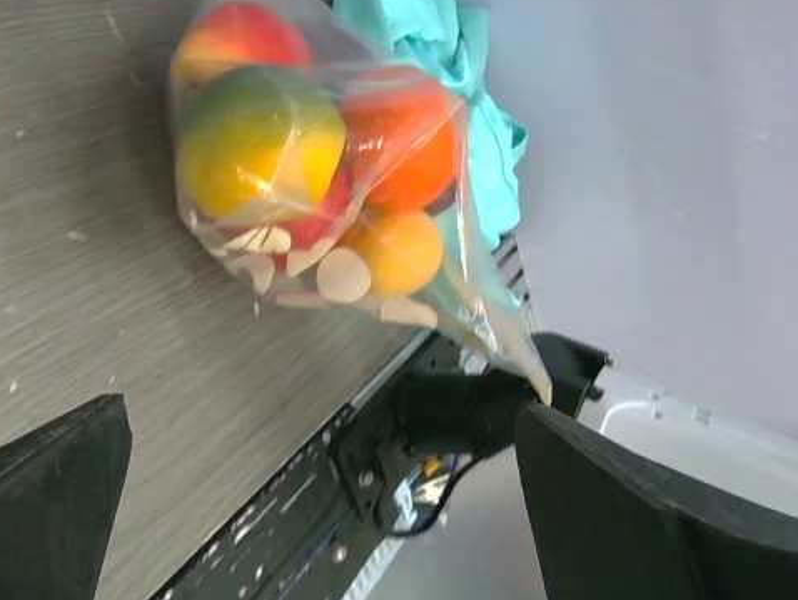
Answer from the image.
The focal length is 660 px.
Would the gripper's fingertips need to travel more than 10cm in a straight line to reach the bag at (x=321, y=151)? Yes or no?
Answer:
Yes
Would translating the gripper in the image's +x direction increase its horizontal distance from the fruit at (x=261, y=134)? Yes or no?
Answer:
Yes
